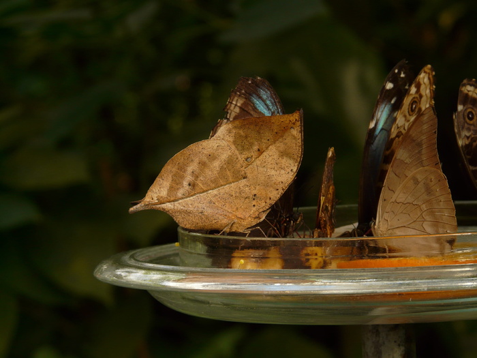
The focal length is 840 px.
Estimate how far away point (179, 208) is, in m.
0.33
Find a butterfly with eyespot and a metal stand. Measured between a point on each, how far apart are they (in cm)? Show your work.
Butterfly with eyespot: at (390, 133), depth ≈ 33.5 cm
Metal stand: at (388, 341), depth ≈ 30.2 cm
Gap across the image ≈ 7.6 cm
Depth gap = 33.5 - 30.2 = 3.3 cm
Total distance = √(gap across the image² + depth gap²) = √(7.6² + 3.3²) = 8.3 cm
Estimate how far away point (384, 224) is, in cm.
31.8
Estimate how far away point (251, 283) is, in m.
0.26
